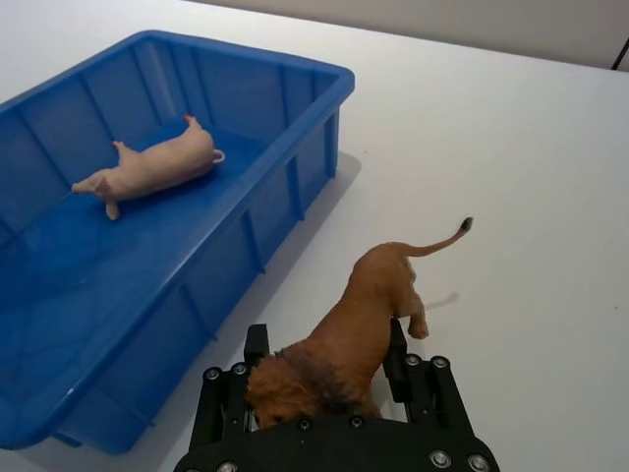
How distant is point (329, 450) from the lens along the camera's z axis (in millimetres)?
102

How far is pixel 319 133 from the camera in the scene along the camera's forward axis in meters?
0.234

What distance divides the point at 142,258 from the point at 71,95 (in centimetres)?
11.9

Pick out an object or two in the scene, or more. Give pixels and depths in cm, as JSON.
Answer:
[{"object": "brown doll", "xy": [338, 340], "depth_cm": 14.2}, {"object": "box", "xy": [306, 166], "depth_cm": 23.3}]

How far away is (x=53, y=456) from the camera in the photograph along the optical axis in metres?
0.169

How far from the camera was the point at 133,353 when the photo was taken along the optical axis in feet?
0.473

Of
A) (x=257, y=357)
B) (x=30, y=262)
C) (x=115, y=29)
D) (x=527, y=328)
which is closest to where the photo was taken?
(x=257, y=357)

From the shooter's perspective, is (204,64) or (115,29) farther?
(115,29)

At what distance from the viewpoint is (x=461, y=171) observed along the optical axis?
28.3 cm

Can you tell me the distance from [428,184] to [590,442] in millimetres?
171

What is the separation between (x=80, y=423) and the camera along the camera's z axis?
13.2cm

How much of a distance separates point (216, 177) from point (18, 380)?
16.6 centimetres

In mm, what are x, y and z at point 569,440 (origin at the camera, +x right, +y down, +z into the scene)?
(111, 88, 166)

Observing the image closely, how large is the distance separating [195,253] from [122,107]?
0.642 ft

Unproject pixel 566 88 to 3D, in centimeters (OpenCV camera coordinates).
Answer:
(23.1, -13.5, 34.9)

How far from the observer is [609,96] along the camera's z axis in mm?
338

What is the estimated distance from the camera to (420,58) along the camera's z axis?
398 millimetres
